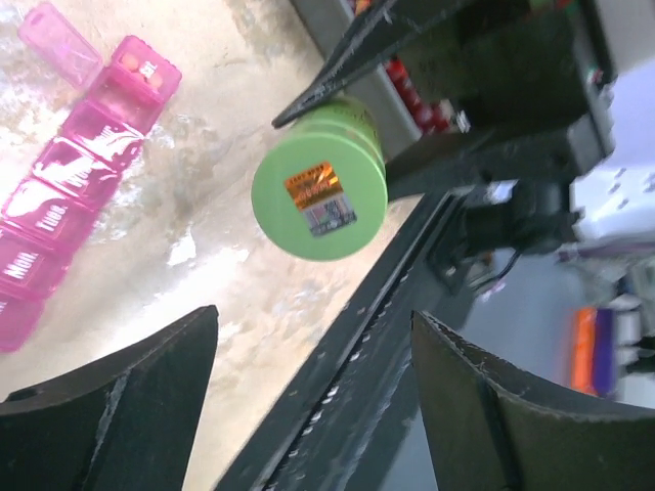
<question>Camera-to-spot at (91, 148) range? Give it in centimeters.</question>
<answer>About 22.9 centimeters from the camera.</answer>
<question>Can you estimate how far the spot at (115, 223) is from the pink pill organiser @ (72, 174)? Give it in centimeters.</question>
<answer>About 4.2 centimeters.</answer>
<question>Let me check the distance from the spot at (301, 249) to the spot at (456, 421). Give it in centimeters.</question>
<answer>My estimate is 8.4 centimeters.</answer>
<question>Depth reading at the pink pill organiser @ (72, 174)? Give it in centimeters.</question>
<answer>It's roughly 22.1 centimeters from the lens.</answer>
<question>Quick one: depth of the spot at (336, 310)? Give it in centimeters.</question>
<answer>The depth is 37.8 centimeters.</answer>
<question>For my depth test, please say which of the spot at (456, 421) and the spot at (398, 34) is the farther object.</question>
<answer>That would be the spot at (398, 34).</answer>
